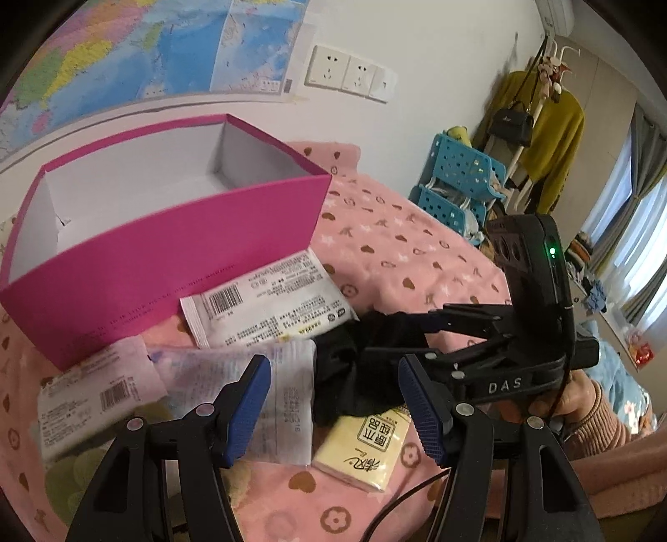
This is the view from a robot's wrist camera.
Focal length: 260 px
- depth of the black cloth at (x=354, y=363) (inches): 6.3
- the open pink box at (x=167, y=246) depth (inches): 5.7
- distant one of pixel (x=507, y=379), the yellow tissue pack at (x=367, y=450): yellow tissue pack at (x=367, y=450)
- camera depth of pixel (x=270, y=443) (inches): 4.9
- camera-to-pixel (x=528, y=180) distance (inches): 30.8
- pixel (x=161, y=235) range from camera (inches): 5.3
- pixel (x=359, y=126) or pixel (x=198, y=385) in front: pixel (x=198, y=385)
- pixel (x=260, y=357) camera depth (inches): 4.3
